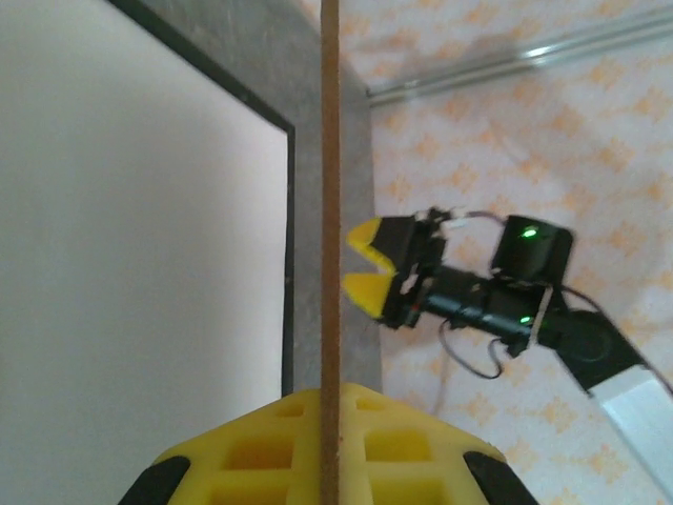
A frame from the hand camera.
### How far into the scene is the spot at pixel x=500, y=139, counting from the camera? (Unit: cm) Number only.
76.5

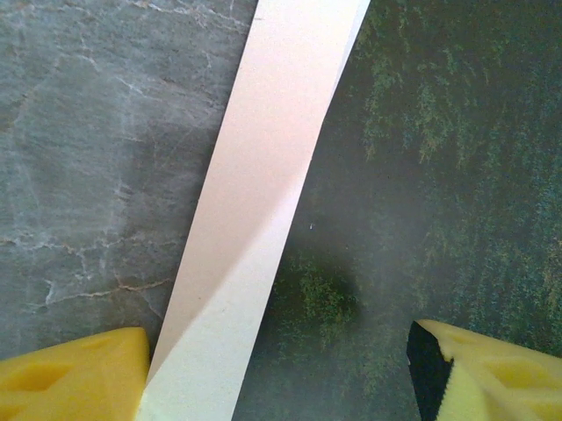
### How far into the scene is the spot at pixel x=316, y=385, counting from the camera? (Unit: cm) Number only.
10.6

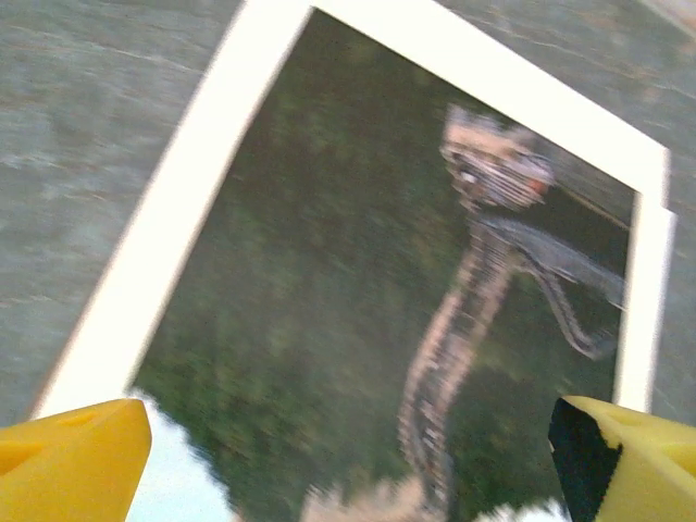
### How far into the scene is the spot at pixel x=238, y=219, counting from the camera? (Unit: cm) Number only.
19.7

